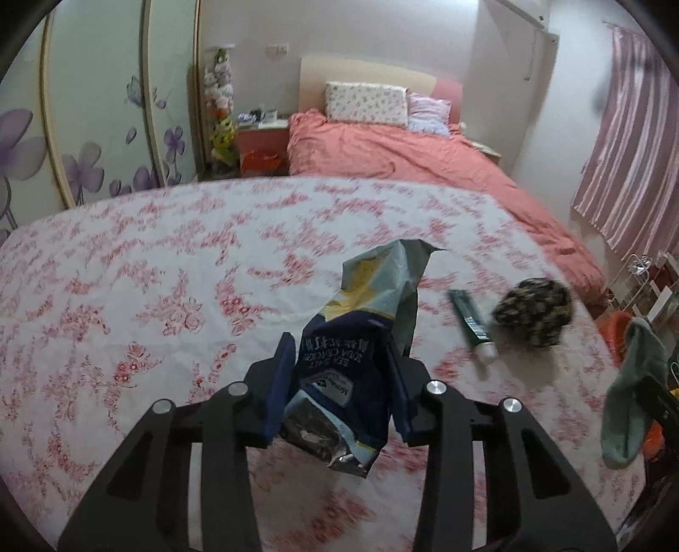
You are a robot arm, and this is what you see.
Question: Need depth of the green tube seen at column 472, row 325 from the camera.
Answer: 19.4 cm from the camera.

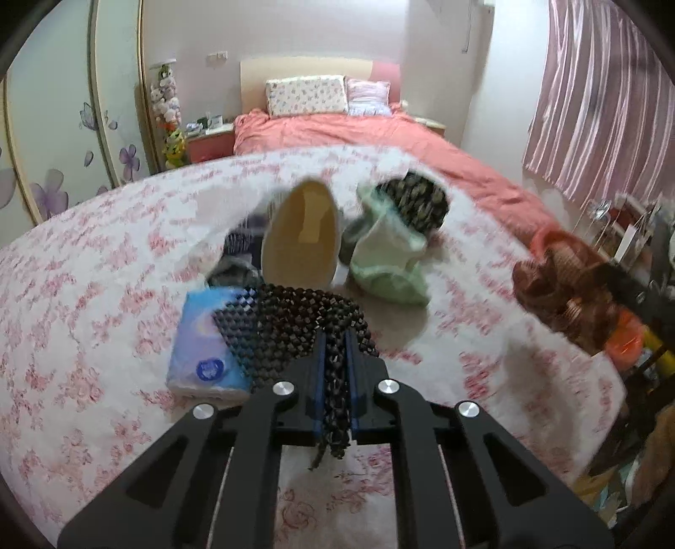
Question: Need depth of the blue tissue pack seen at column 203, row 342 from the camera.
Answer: 13.4 cm from the camera.

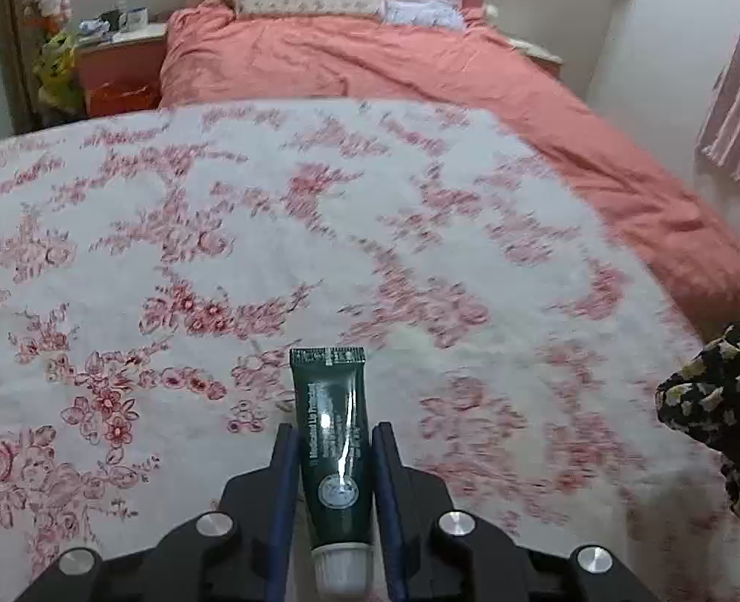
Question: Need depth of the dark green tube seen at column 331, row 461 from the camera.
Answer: 11.3 cm from the camera.

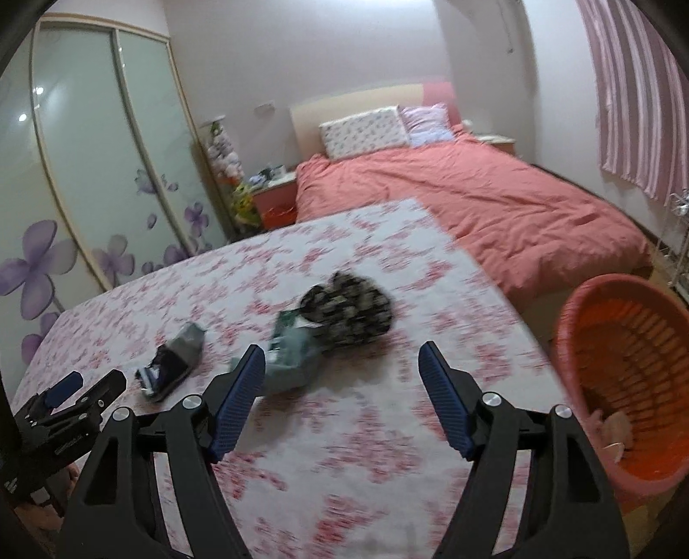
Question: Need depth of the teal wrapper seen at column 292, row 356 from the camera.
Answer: 19.1 cm from the camera.

